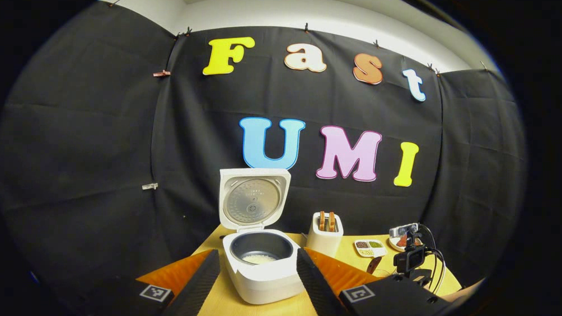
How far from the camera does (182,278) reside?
78 millimetres

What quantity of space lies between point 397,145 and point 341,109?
41.7 cm

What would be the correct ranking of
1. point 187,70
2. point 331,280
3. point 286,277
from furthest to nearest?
point 187,70
point 286,277
point 331,280

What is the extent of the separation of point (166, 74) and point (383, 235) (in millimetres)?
1699

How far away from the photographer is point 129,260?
1.682 feet

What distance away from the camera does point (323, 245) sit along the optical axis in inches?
24.41

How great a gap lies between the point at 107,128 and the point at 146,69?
1.529 feet

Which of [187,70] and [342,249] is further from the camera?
[187,70]

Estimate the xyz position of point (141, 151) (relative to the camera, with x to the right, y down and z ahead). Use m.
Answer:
(-0.727, -0.053, 0.738)

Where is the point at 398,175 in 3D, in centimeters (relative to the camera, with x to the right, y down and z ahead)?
(71.8, 10.0, 90.9)

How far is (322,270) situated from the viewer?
0.099 metres

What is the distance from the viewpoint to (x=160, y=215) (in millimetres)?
824

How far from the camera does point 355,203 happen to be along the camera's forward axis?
0.903 metres

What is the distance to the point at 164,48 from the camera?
779 millimetres

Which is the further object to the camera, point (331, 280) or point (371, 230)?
point (371, 230)

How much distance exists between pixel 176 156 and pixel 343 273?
994mm

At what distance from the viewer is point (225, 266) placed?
529 millimetres

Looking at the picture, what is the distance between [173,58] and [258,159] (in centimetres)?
94.9

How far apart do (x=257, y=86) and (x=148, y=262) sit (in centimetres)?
130.0

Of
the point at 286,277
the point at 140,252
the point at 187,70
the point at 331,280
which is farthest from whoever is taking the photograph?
the point at 187,70

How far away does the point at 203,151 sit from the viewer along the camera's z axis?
34.36 inches

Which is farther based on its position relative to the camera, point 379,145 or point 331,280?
point 379,145

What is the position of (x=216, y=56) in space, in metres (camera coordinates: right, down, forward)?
(-0.350, -0.698, 0.859)
